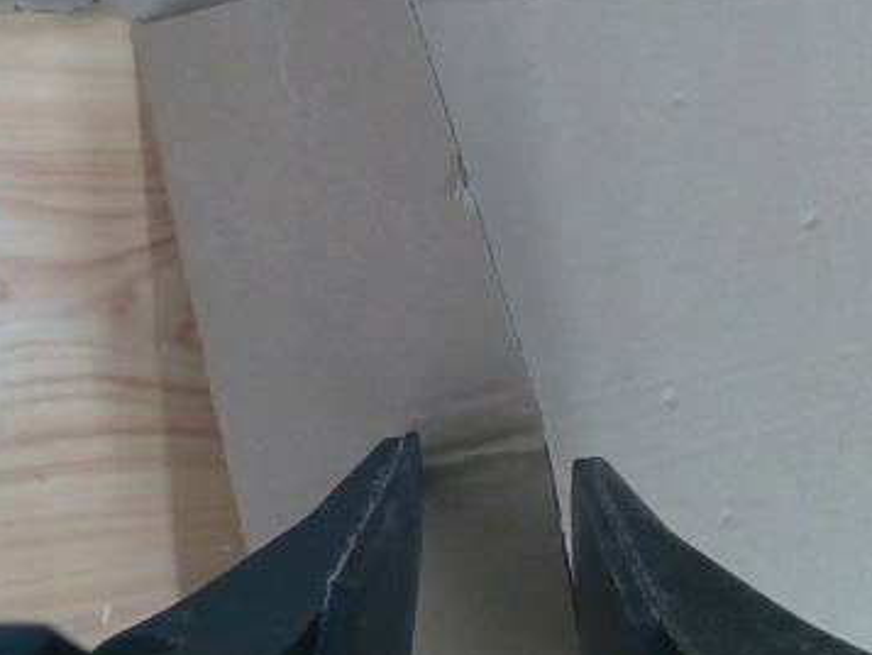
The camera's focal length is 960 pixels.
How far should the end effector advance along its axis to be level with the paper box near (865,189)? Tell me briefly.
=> Approx. 9.7 centimeters.
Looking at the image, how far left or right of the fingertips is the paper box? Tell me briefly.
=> From here, 8.7 centimeters to the right.
